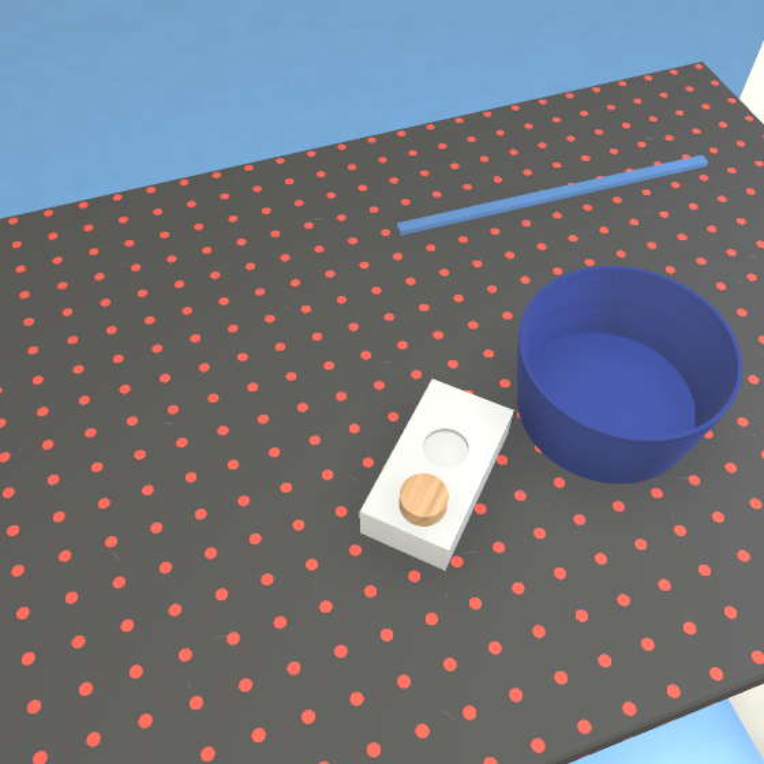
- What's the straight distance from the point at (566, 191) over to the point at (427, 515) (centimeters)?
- Approximately 35.2 cm
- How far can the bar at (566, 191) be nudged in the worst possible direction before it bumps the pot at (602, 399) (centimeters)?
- Approximately 14.0 cm
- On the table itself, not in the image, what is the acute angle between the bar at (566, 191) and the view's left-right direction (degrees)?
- Approximately 18 degrees
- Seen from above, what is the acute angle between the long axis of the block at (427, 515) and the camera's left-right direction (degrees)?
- Approximately 65 degrees
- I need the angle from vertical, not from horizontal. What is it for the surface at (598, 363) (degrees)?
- Approximately 90 degrees
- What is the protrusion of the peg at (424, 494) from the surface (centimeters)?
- Approximately 1.3 cm
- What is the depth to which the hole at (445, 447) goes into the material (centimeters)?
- Approximately 0.4 cm
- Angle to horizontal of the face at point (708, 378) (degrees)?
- Approximately 83 degrees
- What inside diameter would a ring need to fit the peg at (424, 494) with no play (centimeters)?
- Approximately 2.9 cm
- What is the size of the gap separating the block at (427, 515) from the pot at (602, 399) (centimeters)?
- Approximately 0.9 cm
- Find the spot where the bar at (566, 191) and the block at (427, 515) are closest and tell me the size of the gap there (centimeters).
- Approximately 16.8 cm
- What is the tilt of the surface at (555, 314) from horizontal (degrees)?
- Approximately 83 degrees
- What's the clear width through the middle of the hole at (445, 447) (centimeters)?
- Approximately 2.9 cm
